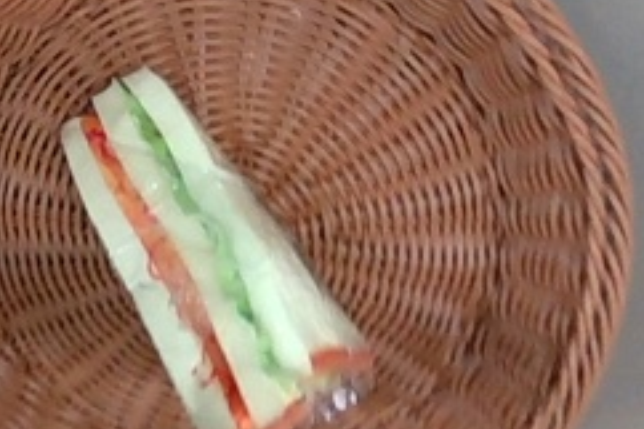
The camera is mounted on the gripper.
Am I right that the sandwich at (264,355) is wider than 8 centimeters?
No.
From the sandwich at (264,355), how far is the whole basket at (363,49)? Use cm. Use a full sentence.
The segment joining the sandwich at (264,355) and the whole basket at (363,49) has a length of 13.7 centimeters.
If I'm looking through this camera, how far away is the whole basket at (363,49)? Use cm. Use a full sentence.
The camera sees the whole basket at (363,49) at a depth of 39.9 centimeters.
What's the depth of the sandwich at (264,355) in this frame? Use cm. Use a full sentence.
The distance from the camera to the sandwich at (264,355) is 32.7 centimeters.
